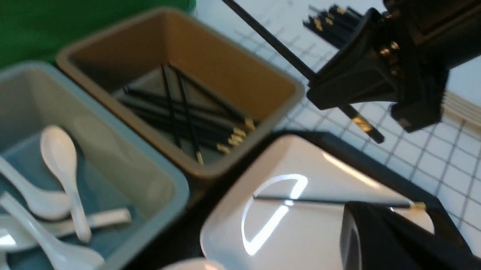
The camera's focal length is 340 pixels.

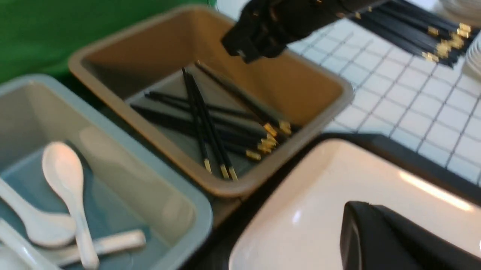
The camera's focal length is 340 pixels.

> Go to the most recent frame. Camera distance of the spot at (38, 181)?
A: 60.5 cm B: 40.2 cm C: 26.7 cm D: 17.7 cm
B
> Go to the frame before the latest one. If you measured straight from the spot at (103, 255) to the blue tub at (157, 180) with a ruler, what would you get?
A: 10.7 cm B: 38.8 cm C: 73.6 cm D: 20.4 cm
A
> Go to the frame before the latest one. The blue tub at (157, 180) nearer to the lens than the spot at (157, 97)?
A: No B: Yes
B
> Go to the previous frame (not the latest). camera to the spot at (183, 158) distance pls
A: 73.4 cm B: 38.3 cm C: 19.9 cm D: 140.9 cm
B
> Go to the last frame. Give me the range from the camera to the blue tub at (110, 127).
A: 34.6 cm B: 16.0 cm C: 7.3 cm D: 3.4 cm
A
